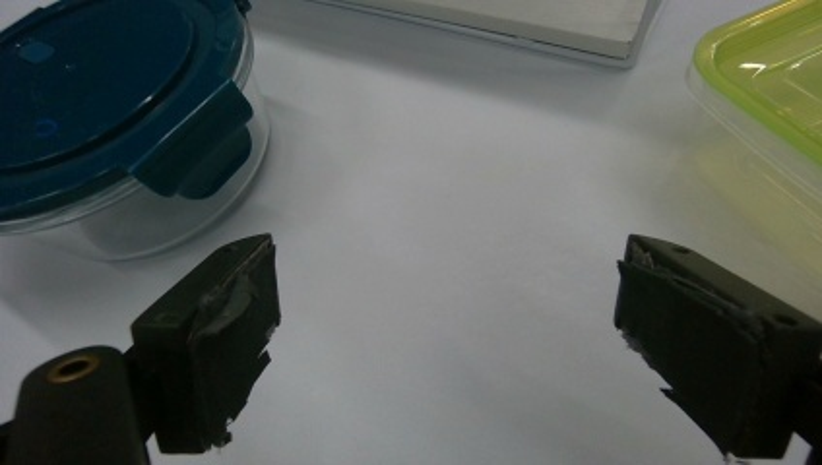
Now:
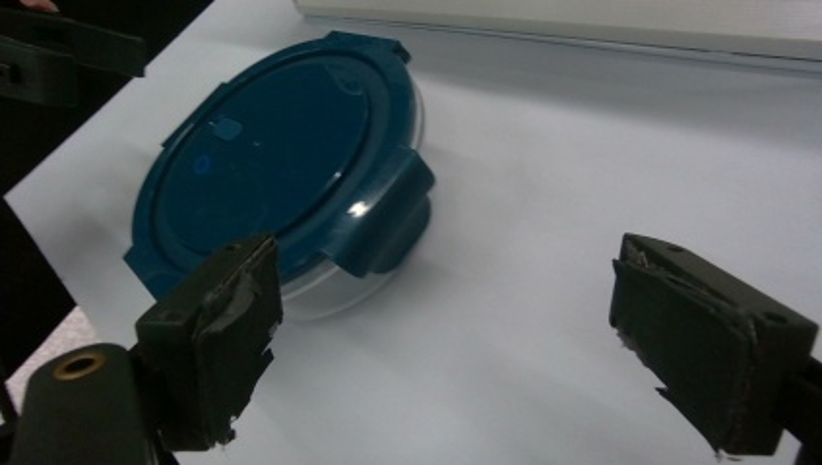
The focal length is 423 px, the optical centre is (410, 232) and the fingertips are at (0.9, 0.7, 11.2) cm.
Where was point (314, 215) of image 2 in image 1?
[119, 134]
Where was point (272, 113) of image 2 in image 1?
[91, 40]
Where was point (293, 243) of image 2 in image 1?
[92, 158]
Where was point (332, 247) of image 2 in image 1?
[133, 161]
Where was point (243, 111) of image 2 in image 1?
[57, 36]
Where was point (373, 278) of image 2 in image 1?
[186, 205]
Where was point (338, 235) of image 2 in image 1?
[140, 151]
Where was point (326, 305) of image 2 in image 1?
[142, 244]
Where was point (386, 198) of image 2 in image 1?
[194, 119]
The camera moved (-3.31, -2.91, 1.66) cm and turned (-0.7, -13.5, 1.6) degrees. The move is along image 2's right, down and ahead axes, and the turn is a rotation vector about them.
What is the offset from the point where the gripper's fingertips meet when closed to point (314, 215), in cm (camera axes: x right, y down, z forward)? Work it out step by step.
Same point in image 1: (119, 134)
Lens distortion: small
With the camera's turn undone = (119, 134) rotated by (0.7, 13.5, -1.6) degrees = (245, 146)
Disparity in x = 245 - 314 = -69 px
Pixels from centre = 245 - 410 = -165 px
Depth = (focal length * move right - pixels from centre * move ahead) / disparity = (423 * (-3.31) - (-165) * 1.66) / (-69) = (-1400.13 - (-273.9)) / (-69) = -1126.23 / (-69) = 16.3 cm
Right of the camera = (x - centre x) * depth / focal length = (314 - 410) * 16.3 / 423 = -3.7 cm
Down from the camera = (y - centre y) * depth / focal length = (215 - 232) * 16.3 / 423 = -0.7 cm
From the fingertips = (right, down, depth) - fingertips = (-3.7, -0.7, 16.3) - (0.9, 0.7, 11.2) = (-4.6, -1.4, 5.1) cm
Between the fingers? no
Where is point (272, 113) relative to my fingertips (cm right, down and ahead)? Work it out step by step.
Same point in image 1: (91, 40)
Lens distortion: small
With the camera's turn undone = (91, 40) rotated by (0.7, 13.5, -1.6) degrees = (220, 66)
Disparity in x = 220 - 272 = -52 px
Pixels from centre = 220 - 410 = -190 px
Depth = (focal length * move right - pixels from centre * move ahead) / disparity = (423 * (-3.31) - (-190) * 1.66) / (-52) = (-1400.13 - (-315.4)) / (-52) = -1084.73 / (-52) = 20.9 cm
Right of the camera = (x - centre x) * depth / focal length = (272 - 410) * 20.9 / 423 = -6.8 cm
Down from the camera = (y - centre y) * depth / focal length = (113 - 232) * 20.9 / 423 = -5.9 cm
From the fingertips = (right, down, depth) - fingertips = (-6.8, -5.9, 20.9) - (0.9, 0.7, 11.2) = (-7.7, -6.6, 9.7) cm
Between the fingers? no
